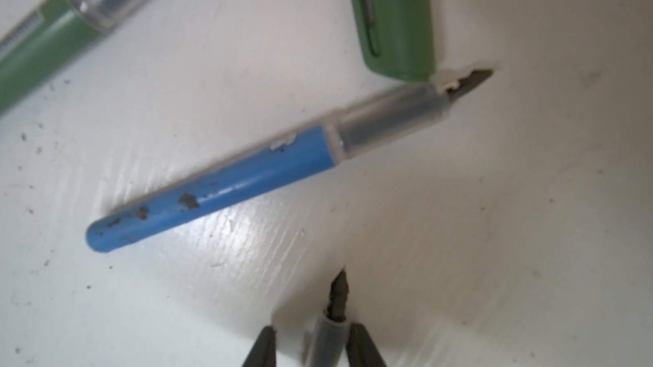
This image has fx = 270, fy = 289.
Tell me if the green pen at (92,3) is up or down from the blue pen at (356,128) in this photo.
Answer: up
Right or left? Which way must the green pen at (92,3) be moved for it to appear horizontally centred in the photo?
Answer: right
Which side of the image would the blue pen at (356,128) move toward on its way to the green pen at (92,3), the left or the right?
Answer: left
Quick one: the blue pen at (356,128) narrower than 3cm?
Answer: Yes
